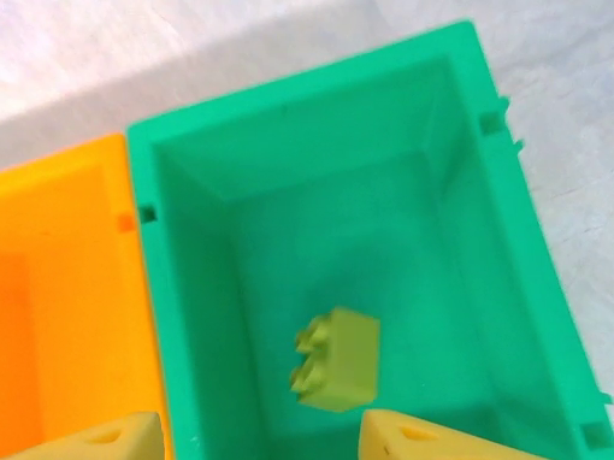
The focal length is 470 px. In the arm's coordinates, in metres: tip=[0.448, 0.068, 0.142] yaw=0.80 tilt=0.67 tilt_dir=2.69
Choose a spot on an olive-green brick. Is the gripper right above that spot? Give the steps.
Olive-green brick: pixel (336, 360)
Going straight down, the gripper lands at: (314, 391)
Offset right in the picture ≈ 0.008 m
Offset up in the picture ≈ 0.010 m
Picture right, in the arm's axes = (cos(yaw), sin(yaw)) = (cos(0.80), sin(0.80)) = (0.697, 0.717)
Picture up, in the arm's axes = (-sin(yaw), cos(yaw)) = (-0.717, 0.697)
Move = offset right * picture right + offset up * picture up = 0.008 * (0.697, 0.717) + 0.010 * (-0.717, 0.697) = (-0.002, 0.013) m
Goal = tip + move = (0.448, 0.068) + (-0.002, 0.013) = (0.446, 0.081) m
Length of the move = sqrt((-0.002)^2 + 0.013^2) = 0.013 m
Lined up (within 0.02 m)? 0.013 < 0.02, so yes
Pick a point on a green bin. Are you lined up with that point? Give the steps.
Green bin: pixel (186, 328)
Going straight down, the gripper lands at: (314, 391)
Offset right in the picture ≈ -0.037 m
Offset up in the picture ≈ 0.022 m
Picture right, in the arm's axes = (cos(yaw), sin(yaw)) = (cos(0.80), sin(0.80)) = (0.697, 0.717)
Picture up, in the arm's axes = (-sin(yaw), cos(yaw)) = (-0.717, 0.697)
Move = offset right * picture right + offset up * picture up = -0.037 * (0.697, 0.717) + 0.022 * (-0.717, 0.697) = (-0.042, -0.011) m
Goal = tip + move = (0.448, 0.068) + (-0.042, -0.011) = (0.406, 0.057) m
Length of the move = sqrt((-0.042)^2 + (-0.011)^2) = 0.043 m
Lined up (within 0.02 m)? 0.043 >= 0.02, so no
